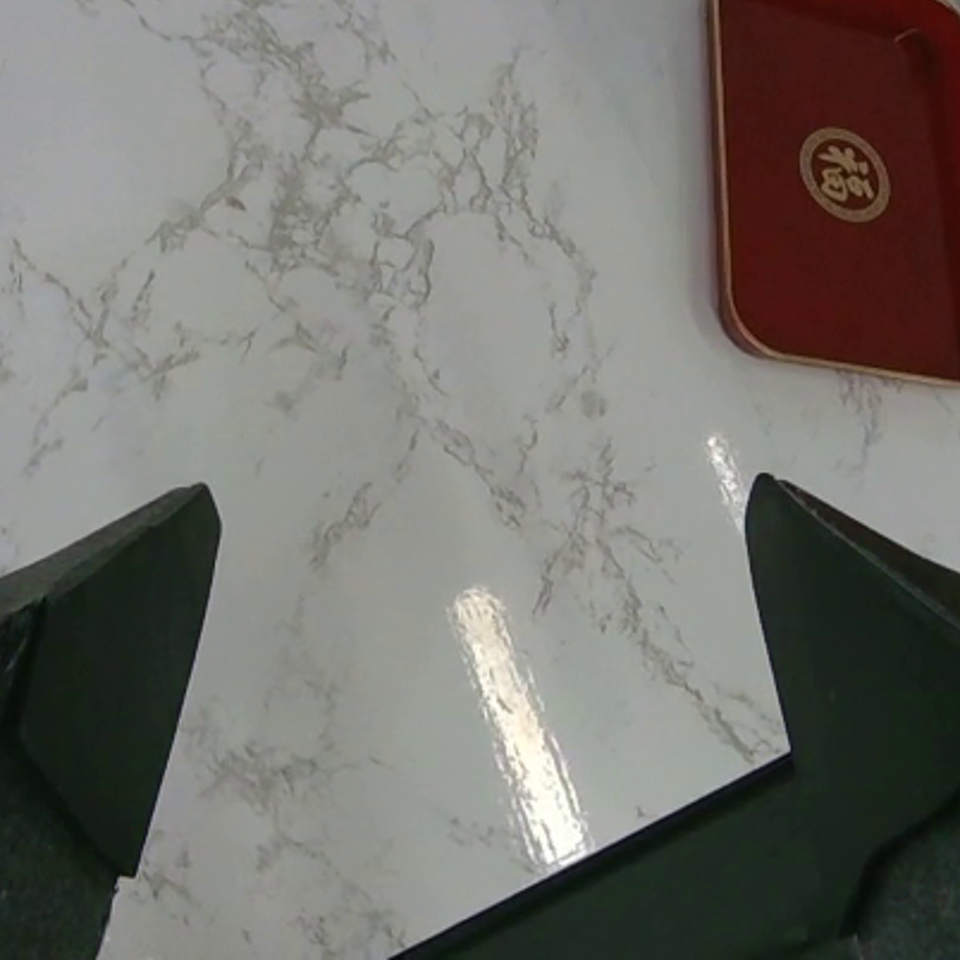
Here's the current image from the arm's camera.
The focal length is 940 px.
Is it true that the gold emblem at [846, 182] is anywhere but the left half of the image?
Yes

Scanning the photo from its right edge to its left, does the centre come after or before the gold emblem at [846, 182]?
After

